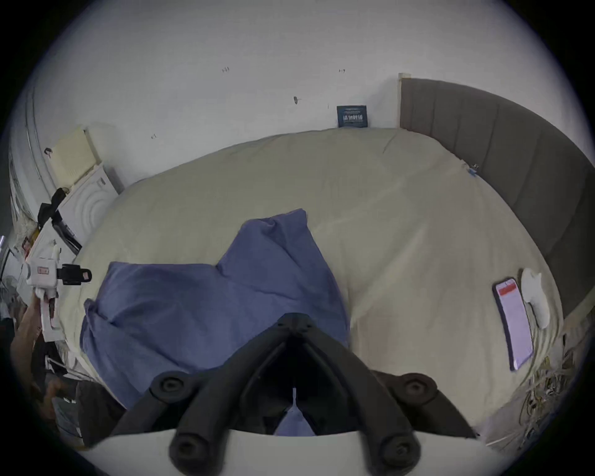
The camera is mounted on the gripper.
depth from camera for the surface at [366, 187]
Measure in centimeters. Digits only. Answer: 36.9
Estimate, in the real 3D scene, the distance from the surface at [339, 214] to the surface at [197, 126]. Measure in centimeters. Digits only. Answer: 105.1
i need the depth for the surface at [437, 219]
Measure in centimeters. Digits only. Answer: 27.1
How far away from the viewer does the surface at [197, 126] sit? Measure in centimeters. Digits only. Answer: 81.7
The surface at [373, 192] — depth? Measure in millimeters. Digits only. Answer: 355
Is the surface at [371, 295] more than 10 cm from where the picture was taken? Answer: Yep
